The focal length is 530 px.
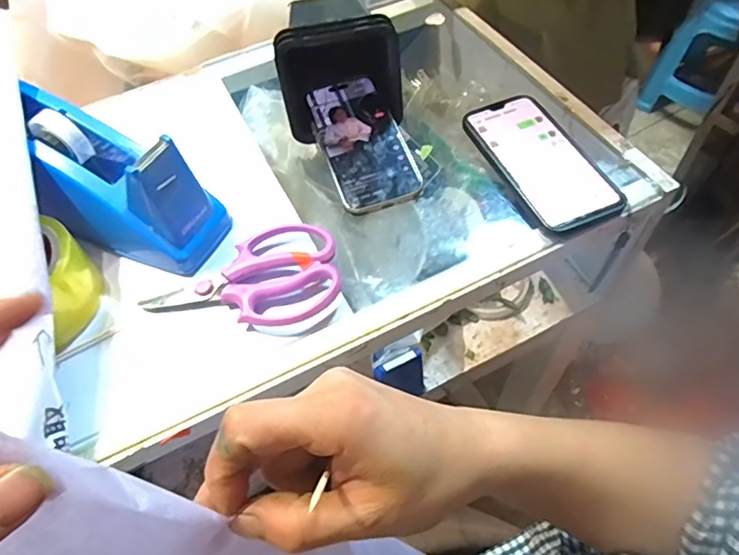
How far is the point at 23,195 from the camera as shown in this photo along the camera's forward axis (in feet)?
1.248

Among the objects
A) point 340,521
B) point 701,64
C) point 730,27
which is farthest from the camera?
point 701,64

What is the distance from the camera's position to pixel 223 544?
0.677 ft

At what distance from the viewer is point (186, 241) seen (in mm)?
422

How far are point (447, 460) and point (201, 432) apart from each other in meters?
0.222

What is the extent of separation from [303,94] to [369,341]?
259mm

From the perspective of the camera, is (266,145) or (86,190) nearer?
(86,190)

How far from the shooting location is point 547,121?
489 millimetres

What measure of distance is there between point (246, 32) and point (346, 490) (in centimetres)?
71.9

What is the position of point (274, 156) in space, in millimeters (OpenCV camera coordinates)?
(-102, -129, 564)

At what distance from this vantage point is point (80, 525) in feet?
0.546

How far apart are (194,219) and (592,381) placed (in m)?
0.988

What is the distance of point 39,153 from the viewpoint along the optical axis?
1.350 feet

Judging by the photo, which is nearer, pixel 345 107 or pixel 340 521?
pixel 340 521

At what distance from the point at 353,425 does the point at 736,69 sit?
842 mm

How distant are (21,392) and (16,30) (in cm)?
90.4

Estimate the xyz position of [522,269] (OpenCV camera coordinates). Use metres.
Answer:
(0.123, -0.007, 0.425)

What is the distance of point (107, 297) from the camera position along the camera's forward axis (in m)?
0.450

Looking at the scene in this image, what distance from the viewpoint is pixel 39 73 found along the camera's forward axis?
38.77 inches

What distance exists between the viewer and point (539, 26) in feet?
2.252

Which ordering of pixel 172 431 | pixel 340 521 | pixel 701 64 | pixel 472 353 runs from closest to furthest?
pixel 340 521 < pixel 172 431 < pixel 472 353 < pixel 701 64

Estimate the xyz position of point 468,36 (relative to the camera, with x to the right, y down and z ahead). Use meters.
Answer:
(0.116, -0.283, 0.621)

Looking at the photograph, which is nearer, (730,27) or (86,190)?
(86,190)
